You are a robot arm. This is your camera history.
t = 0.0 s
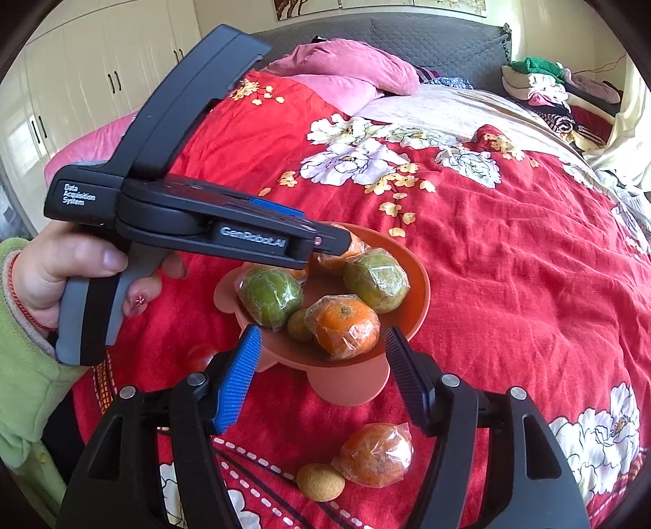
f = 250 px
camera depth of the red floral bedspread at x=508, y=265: 17.3 cm
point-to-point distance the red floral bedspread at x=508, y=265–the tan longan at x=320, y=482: 21.5 cm
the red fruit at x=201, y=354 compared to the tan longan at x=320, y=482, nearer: the tan longan
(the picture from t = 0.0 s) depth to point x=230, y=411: 7.1 cm
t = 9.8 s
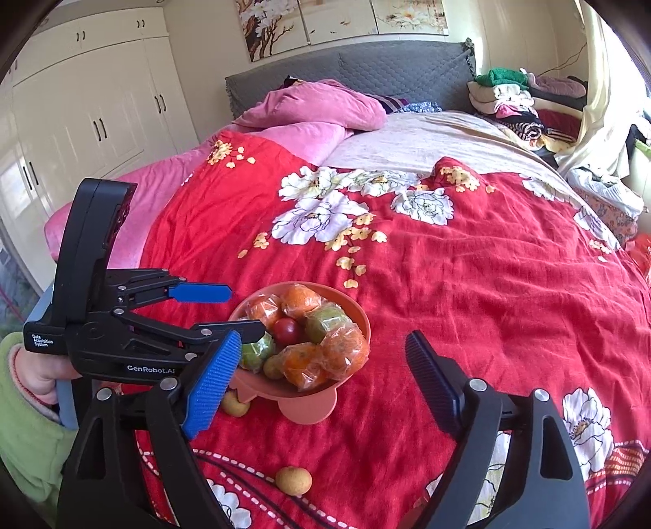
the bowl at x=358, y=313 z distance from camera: 23.4 cm
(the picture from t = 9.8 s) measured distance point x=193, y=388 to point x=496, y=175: 61.6 cm
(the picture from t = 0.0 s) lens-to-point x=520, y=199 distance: 24.2 cm
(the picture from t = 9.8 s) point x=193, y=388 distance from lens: 6.8 cm
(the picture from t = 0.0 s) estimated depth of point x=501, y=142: 31.0 cm
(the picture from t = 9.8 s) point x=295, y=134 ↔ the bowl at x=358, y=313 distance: 57.3 cm
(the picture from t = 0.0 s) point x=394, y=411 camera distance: 12.7 cm
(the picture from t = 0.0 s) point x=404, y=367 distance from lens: 8.6 cm
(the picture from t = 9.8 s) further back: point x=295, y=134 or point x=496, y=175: point x=295, y=134
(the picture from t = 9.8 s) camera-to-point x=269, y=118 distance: 78.5 cm
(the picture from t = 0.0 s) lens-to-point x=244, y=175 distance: 37.1 cm
